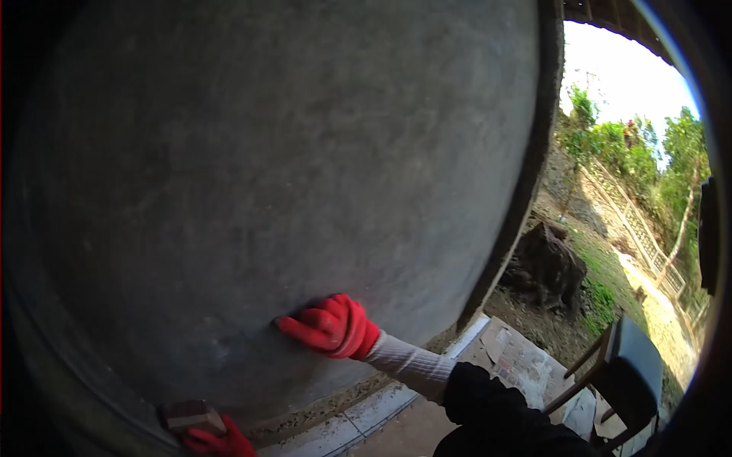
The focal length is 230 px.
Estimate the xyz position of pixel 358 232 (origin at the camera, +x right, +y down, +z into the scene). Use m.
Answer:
(-0.002, -0.004, 0.280)

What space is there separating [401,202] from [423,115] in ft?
0.382

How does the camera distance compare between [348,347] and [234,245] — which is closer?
[234,245]

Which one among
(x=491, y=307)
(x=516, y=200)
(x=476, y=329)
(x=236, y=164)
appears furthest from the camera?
(x=491, y=307)

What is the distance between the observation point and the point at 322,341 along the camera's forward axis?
10.31 inches

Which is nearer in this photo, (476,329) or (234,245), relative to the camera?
(234,245)

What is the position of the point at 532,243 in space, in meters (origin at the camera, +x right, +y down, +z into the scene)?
(1.128, 0.055, 1.231)

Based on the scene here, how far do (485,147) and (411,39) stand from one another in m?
0.262

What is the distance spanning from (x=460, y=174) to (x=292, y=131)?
287mm

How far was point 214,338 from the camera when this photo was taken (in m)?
0.219

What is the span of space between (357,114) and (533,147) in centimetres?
68.8

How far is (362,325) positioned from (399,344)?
6.9 centimetres

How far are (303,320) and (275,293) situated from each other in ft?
0.159

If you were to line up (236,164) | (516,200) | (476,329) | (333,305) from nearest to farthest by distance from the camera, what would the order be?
(236,164), (333,305), (516,200), (476,329)

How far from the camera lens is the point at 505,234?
0.678 meters

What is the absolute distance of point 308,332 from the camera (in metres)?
0.257

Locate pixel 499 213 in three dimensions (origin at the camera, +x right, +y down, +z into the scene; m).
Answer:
(0.382, -0.060, 0.561)

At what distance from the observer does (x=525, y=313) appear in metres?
1.077

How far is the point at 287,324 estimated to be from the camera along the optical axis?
257 millimetres

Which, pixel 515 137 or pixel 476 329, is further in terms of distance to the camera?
pixel 476 329

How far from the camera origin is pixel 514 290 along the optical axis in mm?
1194

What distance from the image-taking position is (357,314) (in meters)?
0.303

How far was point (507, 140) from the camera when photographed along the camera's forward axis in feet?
1.385
